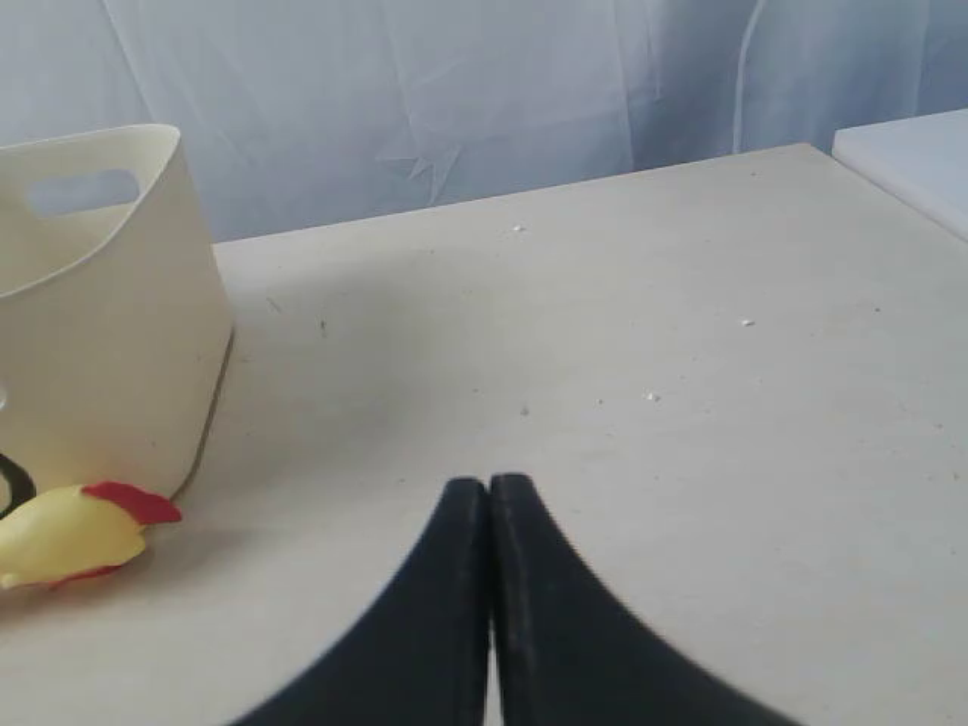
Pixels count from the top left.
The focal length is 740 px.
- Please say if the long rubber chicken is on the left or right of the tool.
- left
